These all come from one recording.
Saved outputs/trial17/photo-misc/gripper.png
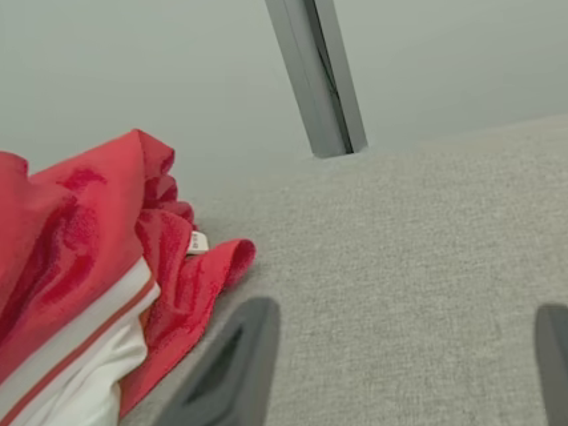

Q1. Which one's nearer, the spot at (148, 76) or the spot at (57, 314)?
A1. spot at (57, 314)

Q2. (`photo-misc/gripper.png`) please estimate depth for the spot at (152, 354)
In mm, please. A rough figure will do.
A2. 269

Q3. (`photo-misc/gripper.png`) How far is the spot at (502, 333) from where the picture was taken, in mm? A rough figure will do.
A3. 225

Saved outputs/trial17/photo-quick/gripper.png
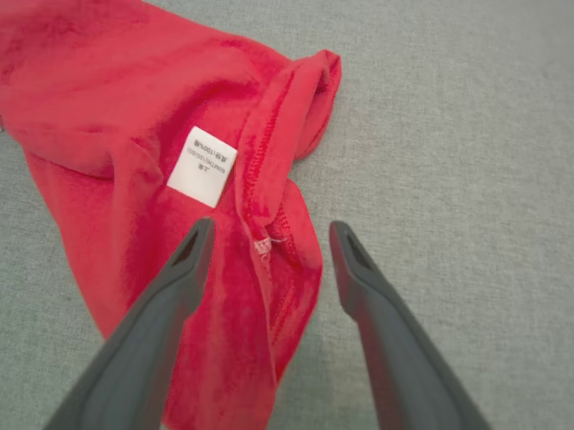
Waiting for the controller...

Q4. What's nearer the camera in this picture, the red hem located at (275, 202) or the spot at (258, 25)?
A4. red hem located at (275, 202)

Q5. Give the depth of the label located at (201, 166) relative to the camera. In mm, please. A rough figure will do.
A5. 137

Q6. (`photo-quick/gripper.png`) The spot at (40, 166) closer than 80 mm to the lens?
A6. No

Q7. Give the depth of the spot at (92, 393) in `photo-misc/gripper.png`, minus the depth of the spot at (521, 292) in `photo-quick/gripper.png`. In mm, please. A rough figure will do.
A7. 71

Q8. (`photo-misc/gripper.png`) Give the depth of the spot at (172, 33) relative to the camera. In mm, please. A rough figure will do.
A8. 714

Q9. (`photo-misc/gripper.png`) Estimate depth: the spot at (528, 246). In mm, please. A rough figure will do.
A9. 266

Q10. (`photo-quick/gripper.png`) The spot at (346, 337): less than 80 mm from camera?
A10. No

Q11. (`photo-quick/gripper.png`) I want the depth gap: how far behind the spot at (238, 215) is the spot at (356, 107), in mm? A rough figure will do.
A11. 55

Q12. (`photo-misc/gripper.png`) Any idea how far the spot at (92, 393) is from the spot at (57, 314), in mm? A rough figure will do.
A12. 29

